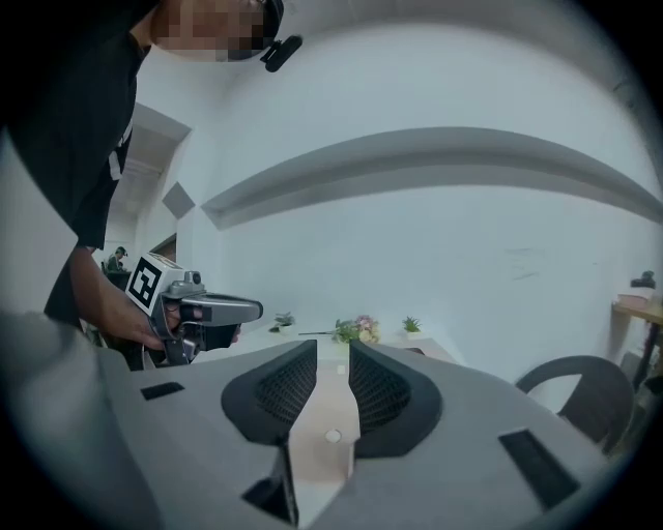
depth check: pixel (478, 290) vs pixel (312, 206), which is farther pixel (312, 206)
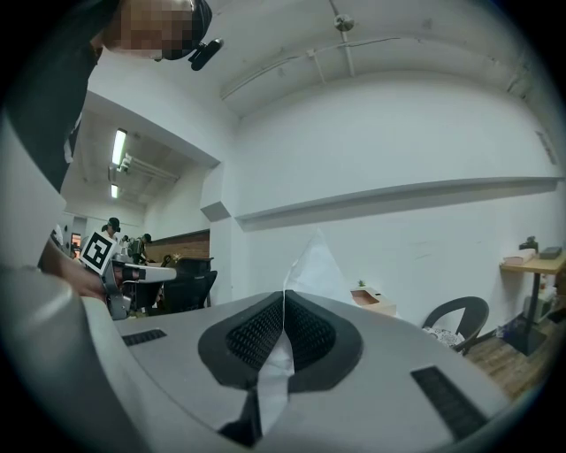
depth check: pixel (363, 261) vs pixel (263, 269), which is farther pixel (263, 269)
